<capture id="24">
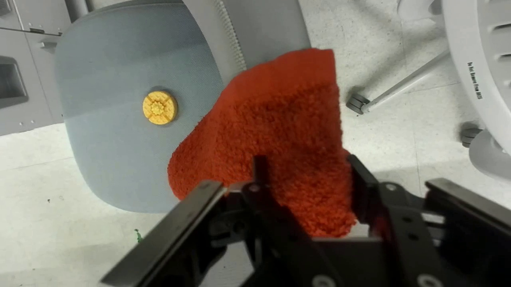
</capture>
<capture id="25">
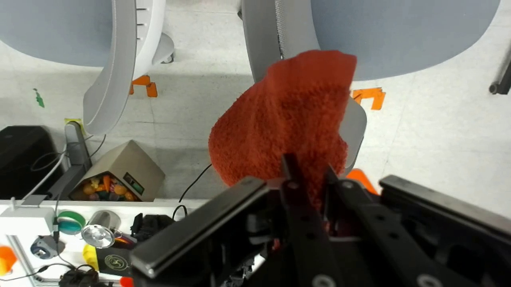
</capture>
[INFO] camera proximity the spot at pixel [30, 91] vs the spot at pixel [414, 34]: The spot at pixel [414, 34].
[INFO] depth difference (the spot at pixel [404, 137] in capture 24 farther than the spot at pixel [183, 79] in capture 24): 367mm.
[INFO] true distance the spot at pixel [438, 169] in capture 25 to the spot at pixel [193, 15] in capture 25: 1396mm.
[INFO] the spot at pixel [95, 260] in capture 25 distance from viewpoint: 958mm.
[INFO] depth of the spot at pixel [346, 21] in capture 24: 927mm.
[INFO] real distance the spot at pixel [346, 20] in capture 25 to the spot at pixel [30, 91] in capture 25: 1415mm.
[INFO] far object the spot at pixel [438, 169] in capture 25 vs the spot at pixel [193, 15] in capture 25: The spot at pixel [438, 169] in capture 25.
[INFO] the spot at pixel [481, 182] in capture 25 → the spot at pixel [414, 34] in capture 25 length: 1223mm.
